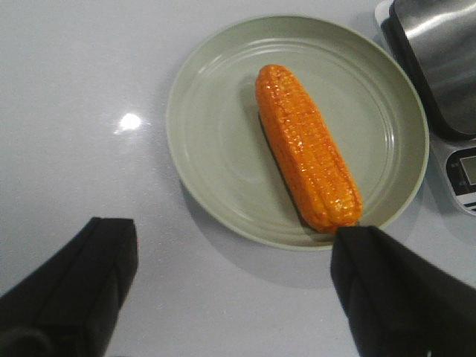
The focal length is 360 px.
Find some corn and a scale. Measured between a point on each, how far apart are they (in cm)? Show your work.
Corn: at (316, 175), depth ≈ 24.2 cm
Scale: at (428, 36), depth ≈ 30.9 cm
Offset in the image plane ≈ 15.7 cm
Depth offset = 30.9 - 24.2 = 6.7 cm
Total distance = sqrt(offset in the image plane^2 + depth offset^2) = sqrt(15.7^2 + 6.7^2) = 17.1 cm
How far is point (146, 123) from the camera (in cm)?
30.0
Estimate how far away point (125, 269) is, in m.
0.095
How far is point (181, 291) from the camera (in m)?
0.251
